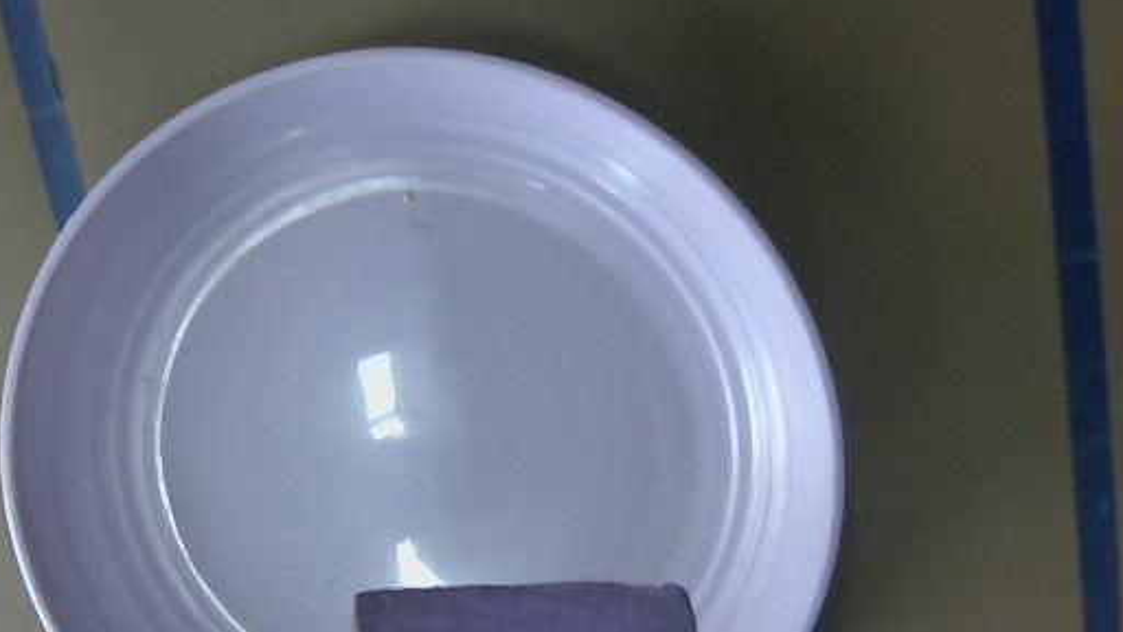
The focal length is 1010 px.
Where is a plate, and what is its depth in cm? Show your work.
Location: (404, 319)
Edges: (5, 490), (814, 333)
Span in pixels = sqrt((814 - 5)**2 + (490 - 333)**2) = 824 px
True span ~ 19.4 cm
Depth = focal length * true span / span in pixels = 1010 * 19.4 / 824 = 23.8 cm
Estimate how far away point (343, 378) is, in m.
0.259
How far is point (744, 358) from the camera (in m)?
0.244
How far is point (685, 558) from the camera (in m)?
0.261
